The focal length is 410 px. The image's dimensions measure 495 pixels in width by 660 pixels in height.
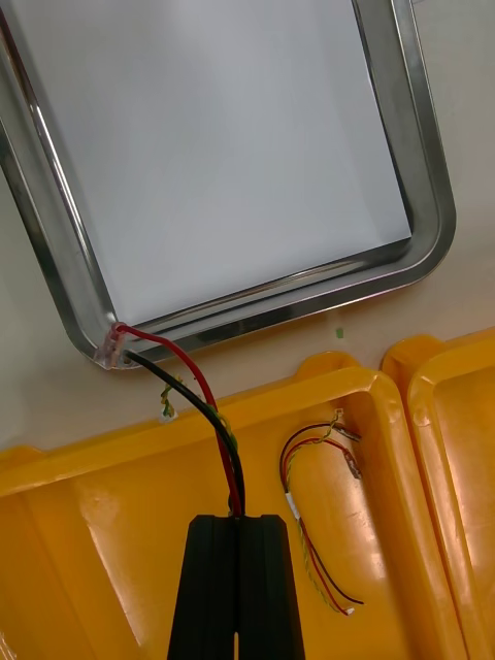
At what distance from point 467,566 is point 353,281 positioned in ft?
0.648

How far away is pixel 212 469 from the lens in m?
0.313

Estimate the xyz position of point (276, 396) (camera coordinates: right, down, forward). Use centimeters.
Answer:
(2.2, 3.8, 23.4)

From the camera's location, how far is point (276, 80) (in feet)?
0.852

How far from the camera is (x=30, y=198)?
9.79 inches

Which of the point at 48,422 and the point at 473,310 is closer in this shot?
the point at 473,310

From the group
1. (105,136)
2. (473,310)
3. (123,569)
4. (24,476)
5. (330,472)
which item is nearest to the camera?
(24,476)

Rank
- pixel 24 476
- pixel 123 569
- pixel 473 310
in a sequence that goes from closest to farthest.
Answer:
pixel 24 476 < pixel 473 310 < pixel 123 569

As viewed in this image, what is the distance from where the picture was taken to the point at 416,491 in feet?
0.804

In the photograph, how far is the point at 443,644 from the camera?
0.266 meters

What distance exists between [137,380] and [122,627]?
8.73 inches

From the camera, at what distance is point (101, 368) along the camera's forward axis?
302mm

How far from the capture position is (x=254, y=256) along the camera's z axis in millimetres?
281

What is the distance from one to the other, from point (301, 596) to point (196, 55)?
412 mm

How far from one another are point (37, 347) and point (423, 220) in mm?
284

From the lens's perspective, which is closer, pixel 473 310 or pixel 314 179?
pixel 314 179

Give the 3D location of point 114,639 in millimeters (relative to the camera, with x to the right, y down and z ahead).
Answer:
(-106, 267, 346)

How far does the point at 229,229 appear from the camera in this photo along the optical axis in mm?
278

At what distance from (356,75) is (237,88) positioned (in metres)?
0.076

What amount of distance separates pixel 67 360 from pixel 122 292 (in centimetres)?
6.8

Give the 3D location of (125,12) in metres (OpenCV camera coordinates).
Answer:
(-0.072, -0.200, 0.254)

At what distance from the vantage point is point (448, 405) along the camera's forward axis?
30.1 centimetres
